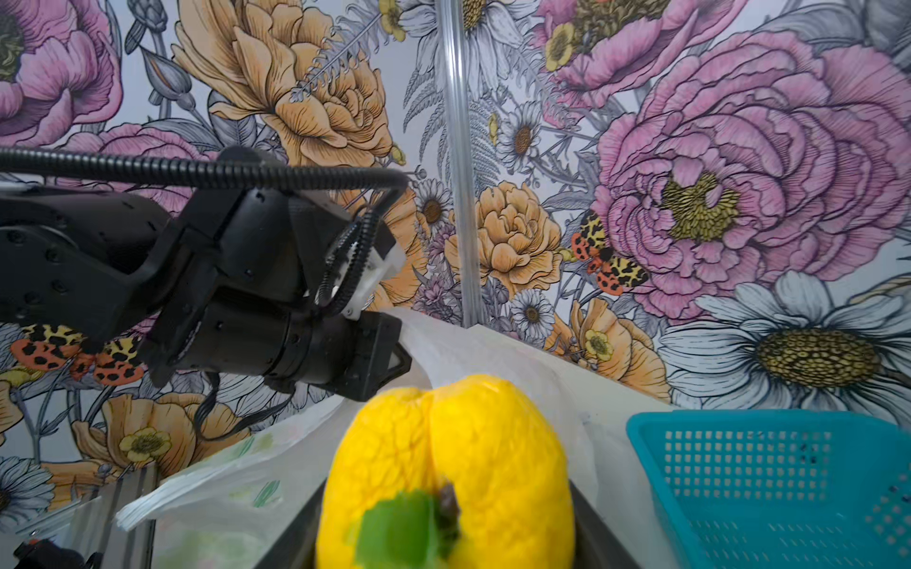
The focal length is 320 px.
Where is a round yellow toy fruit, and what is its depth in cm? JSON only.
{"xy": [463, 437], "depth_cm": 6.6}
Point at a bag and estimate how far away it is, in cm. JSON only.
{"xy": [223, 508], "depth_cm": 45.4}
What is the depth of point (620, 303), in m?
0.59
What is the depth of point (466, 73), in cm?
71.9
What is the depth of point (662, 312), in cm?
53.3
